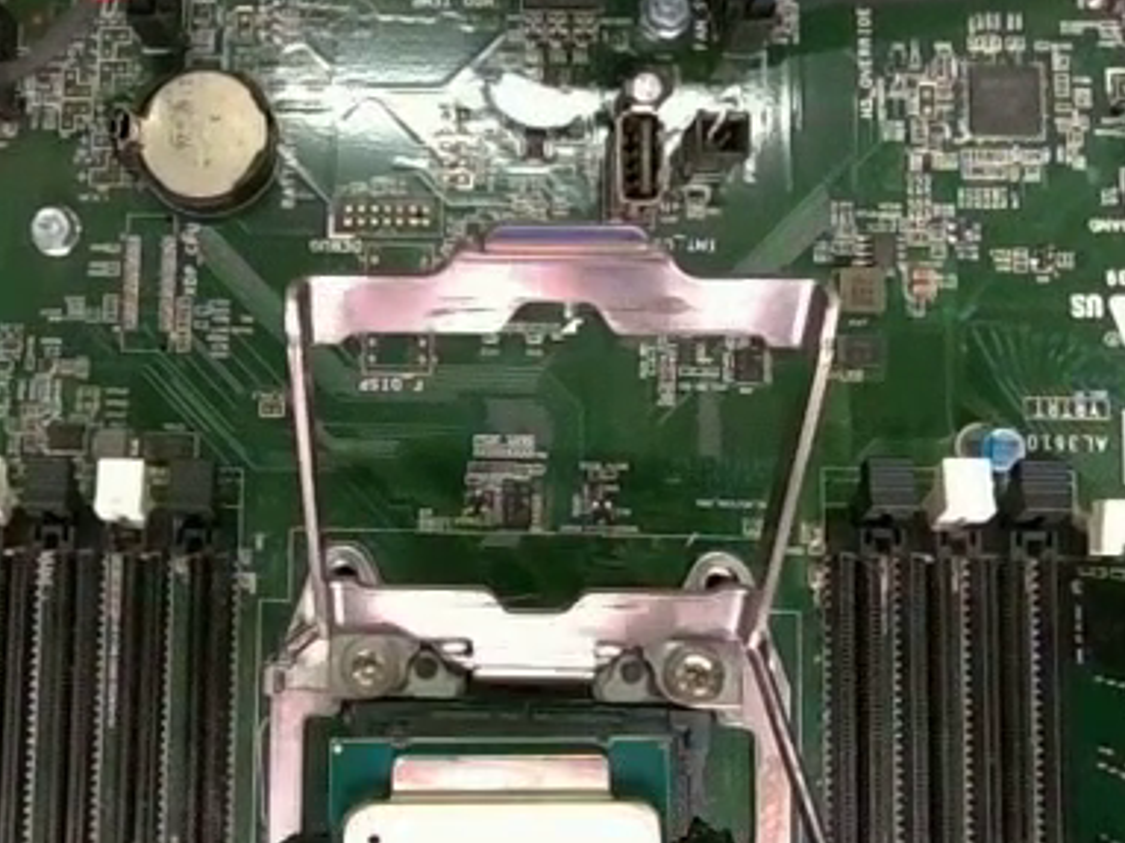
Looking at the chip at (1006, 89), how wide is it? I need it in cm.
Around 1.2 cm across.
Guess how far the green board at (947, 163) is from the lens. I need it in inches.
Depth: 7.0 in.
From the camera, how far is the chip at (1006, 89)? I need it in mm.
177 mm from the camera.
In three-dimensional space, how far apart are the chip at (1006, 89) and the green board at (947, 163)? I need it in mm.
That's roughly 15 mm.
